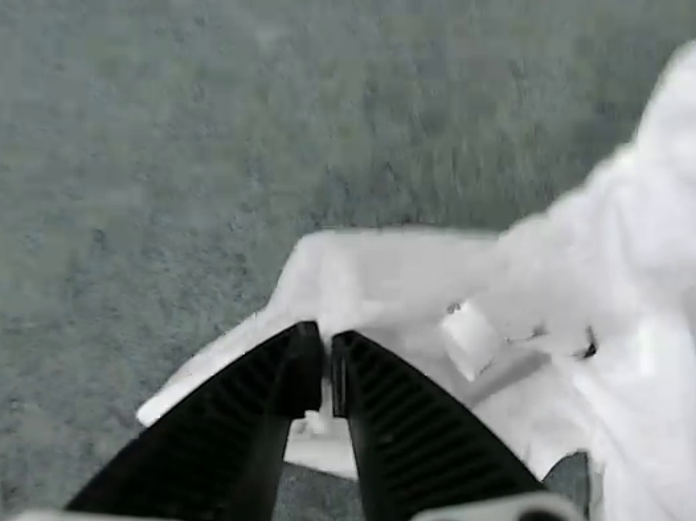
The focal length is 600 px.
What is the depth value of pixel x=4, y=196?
0.254 m
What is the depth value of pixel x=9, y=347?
0.239 m
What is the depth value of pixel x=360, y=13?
0.306 m
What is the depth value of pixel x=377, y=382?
0.110 m
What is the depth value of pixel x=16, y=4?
0.274 m
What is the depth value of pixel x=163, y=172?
0.267 m
